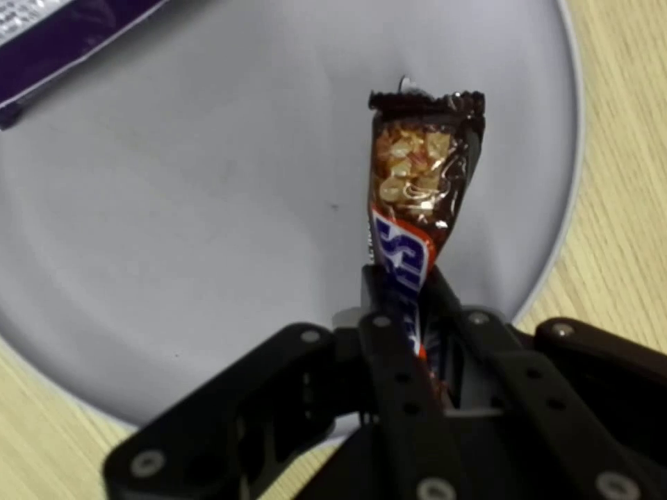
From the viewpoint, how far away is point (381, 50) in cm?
19.5

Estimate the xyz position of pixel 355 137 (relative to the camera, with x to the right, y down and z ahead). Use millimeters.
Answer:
(9, -46, 206)

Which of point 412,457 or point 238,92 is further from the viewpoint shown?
point 238,92

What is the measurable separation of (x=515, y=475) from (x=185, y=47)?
18.3cm

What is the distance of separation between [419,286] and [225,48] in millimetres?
120

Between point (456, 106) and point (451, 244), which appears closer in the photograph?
point (456, 106)

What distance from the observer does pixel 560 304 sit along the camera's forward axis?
234 millimetres

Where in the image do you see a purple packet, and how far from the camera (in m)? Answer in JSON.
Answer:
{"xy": [62, 52], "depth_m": 0.175}

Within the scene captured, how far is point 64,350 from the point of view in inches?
9.12

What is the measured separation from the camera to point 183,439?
87 millimetres

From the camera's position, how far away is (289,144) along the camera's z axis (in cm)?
20.7

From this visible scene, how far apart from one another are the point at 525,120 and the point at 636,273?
8.9 cm

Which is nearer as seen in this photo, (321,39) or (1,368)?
(321,39)

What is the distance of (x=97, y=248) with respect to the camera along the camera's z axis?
0.727ft

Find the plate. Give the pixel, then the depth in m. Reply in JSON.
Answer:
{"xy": [173, 208], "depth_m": 0.216}

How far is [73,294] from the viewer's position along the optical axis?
0.228 metres

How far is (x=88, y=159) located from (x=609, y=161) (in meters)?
0.216

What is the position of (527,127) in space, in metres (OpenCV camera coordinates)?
(0.075, -0.048, 0.201)

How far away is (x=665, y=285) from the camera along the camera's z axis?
23.1 centimetres

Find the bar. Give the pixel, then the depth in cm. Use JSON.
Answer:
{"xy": [413, 167], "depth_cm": 14.3}
